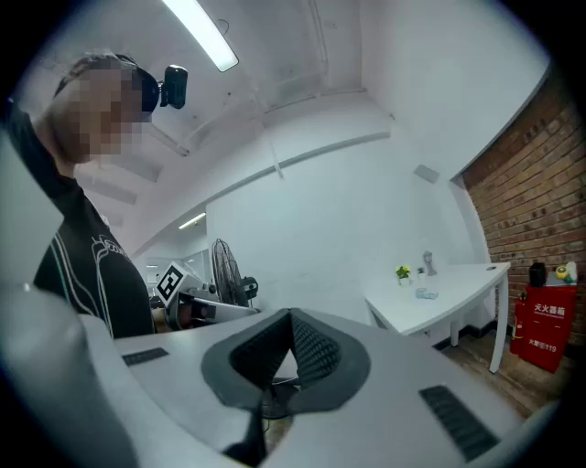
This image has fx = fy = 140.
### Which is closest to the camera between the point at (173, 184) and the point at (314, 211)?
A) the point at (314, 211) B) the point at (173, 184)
A

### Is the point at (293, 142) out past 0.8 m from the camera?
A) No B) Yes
B

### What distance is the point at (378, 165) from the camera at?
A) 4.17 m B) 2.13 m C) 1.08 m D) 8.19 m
C

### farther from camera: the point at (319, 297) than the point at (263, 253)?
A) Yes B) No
B

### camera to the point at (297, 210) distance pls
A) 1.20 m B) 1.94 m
A

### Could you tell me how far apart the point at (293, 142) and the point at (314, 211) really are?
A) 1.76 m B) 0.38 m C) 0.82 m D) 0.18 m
C

